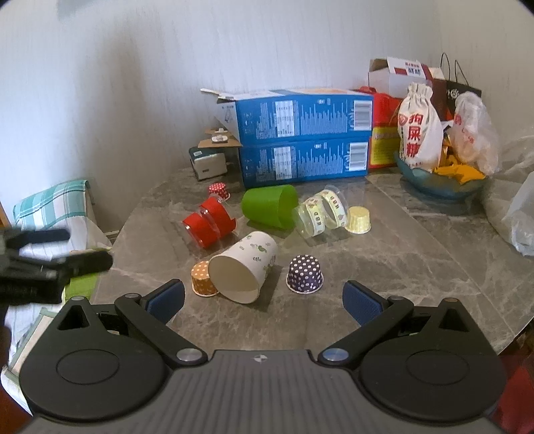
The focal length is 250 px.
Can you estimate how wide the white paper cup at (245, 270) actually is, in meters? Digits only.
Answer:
0.062
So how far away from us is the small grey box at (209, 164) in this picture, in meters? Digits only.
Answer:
0.635
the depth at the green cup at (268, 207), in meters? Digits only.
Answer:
0.396
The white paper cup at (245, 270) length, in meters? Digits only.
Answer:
0.091
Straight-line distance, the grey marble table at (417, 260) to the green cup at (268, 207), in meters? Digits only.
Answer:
0.247
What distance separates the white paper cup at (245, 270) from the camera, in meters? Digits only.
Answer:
0.270
